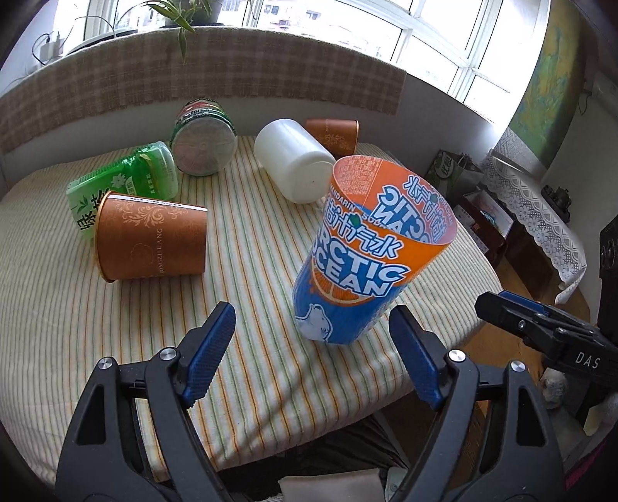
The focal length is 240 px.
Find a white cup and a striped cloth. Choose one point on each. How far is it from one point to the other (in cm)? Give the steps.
White cup: at (292, 157), depth: about 23.5 cm
Striped cloth: at (282, 389), depth: about 13.9 cm
Offset in the image plane: about 18.9 cm
Depth offset = 23.5 - 13.9 = 9.6 cm
Distance = sqrt(offset in the image plane^2 + depth offset^2) = sqrt(18.9^2 + 9.6^2) = 21.2 cm
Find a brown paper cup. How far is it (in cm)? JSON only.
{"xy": [142, 238], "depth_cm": 13.2}
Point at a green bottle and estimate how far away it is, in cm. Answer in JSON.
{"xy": [146, 173], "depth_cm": 17.8}
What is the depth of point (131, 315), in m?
0.143
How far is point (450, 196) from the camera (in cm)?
70.3
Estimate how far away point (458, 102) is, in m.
0.547
